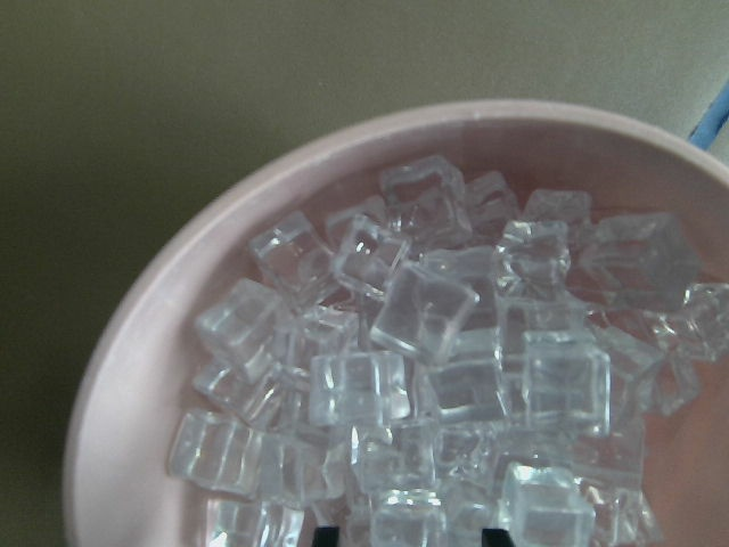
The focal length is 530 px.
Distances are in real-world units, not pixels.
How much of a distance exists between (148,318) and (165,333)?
0.027 metres

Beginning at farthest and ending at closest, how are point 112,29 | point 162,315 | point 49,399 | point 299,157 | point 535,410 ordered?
point 49,399 → point 112,29 → point 535,410 → point 162,315 → point 299,157

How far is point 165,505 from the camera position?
6.56 inches

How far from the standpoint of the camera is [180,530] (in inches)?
6.78

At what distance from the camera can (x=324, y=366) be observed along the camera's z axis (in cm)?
15.3

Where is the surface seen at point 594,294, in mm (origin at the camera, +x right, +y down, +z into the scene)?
(71, 7, 164)

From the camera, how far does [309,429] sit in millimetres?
181

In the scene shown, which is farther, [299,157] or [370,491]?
[370,491]

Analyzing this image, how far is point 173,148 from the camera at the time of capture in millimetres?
197

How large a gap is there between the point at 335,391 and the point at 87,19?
0.154m

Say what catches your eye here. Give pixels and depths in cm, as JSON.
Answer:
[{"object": "pink bowl", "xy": [137, 376], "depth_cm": 13.9}]

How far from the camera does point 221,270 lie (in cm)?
16.3

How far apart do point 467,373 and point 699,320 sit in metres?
0.070

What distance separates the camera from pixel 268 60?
0.193 m

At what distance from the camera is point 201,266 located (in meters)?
0.143

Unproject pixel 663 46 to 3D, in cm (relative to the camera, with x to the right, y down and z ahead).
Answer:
(11.7, -8.8, 20.6)

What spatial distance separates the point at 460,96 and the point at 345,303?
95 mm

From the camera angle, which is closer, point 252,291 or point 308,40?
point 252,291
